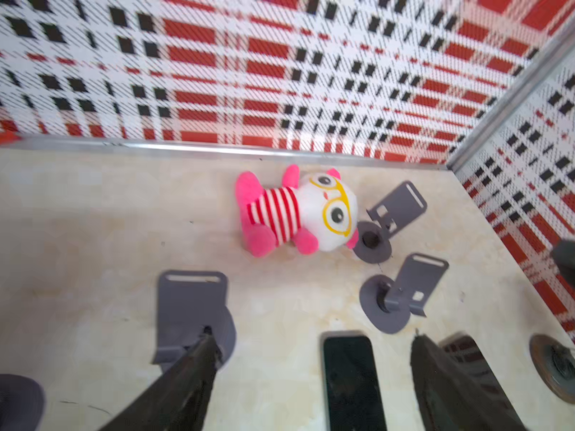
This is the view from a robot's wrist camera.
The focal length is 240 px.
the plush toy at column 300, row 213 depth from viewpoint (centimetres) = 34.9
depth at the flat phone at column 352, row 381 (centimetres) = 29.6
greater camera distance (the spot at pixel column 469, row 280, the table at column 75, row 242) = spot at pixel column 469, row 280
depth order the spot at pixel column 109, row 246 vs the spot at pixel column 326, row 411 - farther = spot at pixel column 109, row 246
